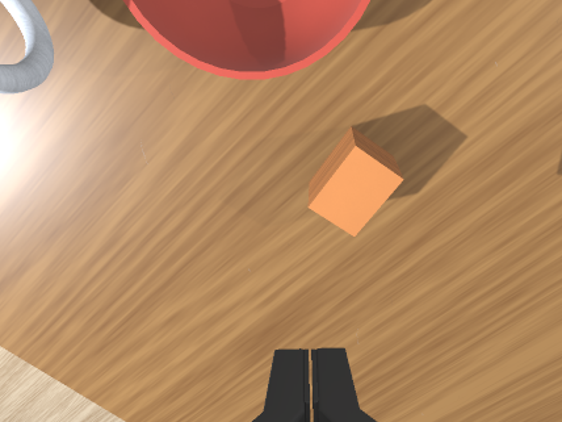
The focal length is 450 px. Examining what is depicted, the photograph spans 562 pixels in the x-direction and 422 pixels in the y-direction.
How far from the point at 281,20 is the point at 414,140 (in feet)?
0.287

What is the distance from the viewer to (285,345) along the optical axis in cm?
29.8

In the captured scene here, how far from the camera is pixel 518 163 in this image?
231 mm

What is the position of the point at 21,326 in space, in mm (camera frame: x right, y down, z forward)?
(-170, 77, 307)

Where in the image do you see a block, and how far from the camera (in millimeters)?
[353, 182], 209 millimeters

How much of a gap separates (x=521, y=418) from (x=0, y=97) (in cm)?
38.7

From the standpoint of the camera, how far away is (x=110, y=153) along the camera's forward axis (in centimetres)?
24.7

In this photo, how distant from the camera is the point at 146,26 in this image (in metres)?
0.179

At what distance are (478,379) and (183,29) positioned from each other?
0.283 m

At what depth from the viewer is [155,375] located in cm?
31.9

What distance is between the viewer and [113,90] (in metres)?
0.232

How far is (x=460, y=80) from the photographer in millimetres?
216

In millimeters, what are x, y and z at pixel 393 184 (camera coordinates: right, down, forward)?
(53, -12, 208)

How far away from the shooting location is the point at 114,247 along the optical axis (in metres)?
0.274
